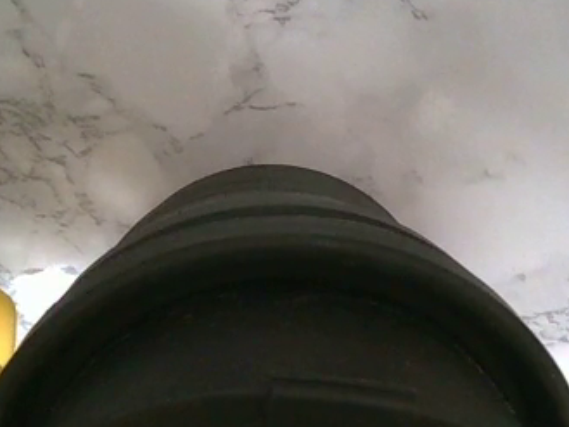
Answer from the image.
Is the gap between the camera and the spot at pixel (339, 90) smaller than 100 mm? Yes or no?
No
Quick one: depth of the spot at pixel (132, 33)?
Roughly 173 mm.
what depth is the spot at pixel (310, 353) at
Somewhere near 73 mm.
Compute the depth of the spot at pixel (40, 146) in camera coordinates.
That's 178 mm.
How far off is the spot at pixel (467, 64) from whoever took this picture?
Depth: 174 mm.
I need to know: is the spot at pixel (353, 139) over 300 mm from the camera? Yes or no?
No
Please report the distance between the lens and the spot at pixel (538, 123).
Approximately 176 mm.
